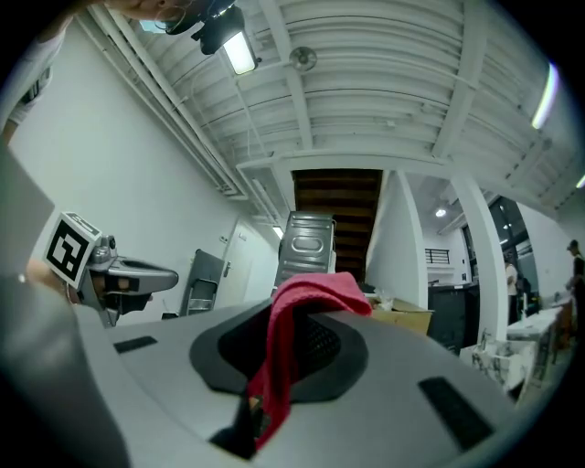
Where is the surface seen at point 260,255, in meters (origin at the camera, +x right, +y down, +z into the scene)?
(-0.692, 0.610, 3.771)

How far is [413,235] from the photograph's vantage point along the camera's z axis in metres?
1.036

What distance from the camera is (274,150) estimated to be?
1795 millimetres

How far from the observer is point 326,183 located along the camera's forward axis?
1918 mm

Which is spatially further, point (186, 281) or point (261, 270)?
point (261, 270)

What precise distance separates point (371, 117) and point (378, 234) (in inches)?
65.49

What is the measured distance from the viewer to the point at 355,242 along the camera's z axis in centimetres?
225.6

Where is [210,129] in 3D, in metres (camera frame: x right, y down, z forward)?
(-1.045, -1.471, 1.536)

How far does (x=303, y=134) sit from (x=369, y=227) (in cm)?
167.7

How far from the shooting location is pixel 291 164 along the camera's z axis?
5.541 feet

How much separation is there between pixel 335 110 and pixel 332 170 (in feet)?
2.723

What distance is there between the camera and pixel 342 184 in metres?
1.864

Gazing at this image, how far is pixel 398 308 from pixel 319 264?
727 millimetres

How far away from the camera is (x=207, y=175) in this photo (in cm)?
205.4

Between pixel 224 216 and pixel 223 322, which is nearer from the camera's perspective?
pixel 223 322

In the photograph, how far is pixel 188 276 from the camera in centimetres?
161.9

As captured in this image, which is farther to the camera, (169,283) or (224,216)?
(224,216)

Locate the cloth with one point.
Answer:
[281, 335]
